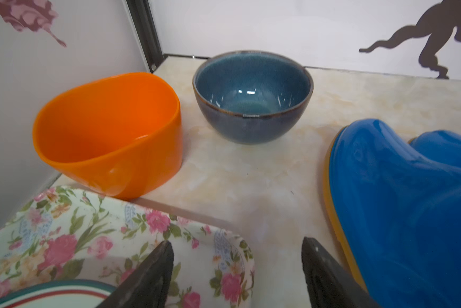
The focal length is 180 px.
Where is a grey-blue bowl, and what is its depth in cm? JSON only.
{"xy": [253, 88], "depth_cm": 26.9}
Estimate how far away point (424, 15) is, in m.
0.327
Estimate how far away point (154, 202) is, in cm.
18.3
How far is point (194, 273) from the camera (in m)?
0.143
